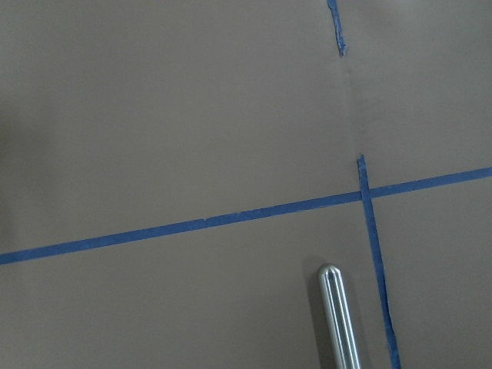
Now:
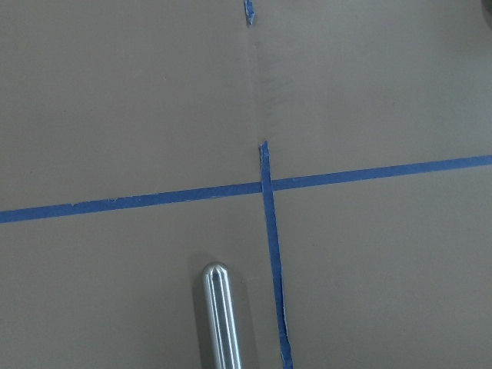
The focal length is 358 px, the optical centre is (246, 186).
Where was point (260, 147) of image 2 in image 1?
[358, 161]
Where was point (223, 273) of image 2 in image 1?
[337, 272]
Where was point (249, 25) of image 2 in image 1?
[342, 56]
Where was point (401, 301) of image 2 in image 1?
out of view
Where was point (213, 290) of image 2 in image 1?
[329, 288]
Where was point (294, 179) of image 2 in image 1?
[389, 187]
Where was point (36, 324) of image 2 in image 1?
[180, 323]
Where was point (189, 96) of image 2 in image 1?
[294, 121]
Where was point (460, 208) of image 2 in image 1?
out of view
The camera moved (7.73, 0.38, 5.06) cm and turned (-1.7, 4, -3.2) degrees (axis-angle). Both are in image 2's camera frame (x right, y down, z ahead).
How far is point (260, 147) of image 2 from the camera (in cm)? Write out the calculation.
Same point in image 1: (358, 161)
Lens distortion: small
Corrected for the turn = (358, 161) rotated by (1.7, -4, 3.2) degrees = (333, 156)
Parallax in x = 333 - 260 = 73 px
Pixels from centre = 333 - 246 = 87 px
Depth = (focal length · move right - pixels from centre · move ahead) / parallax = (358 · 7.73 - 87 · 5.06) / 73 = (2767.34 - 440.22) / 73 = 2327.12 / 73 = 31.9 cm
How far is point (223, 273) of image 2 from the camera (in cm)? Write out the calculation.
Same point in image 1: (337, 272)
Lens distortion: small
Corrected for the turn = (337, 272) rotated by (1.7, -4, 3.2) degrees = (306, 264)
Parallax in x = 306 - 223 = 83 px
Pixels from centre = 306 - 246 = 60 px
Depth = (focal length · move right - pixels from centre · move ahead) / parallax = (358 · 7.73 - 60 · 5.06) / 83 = (2767.34 - 303.6) / 83 = 2463.74 / 83 = 29.7 cm
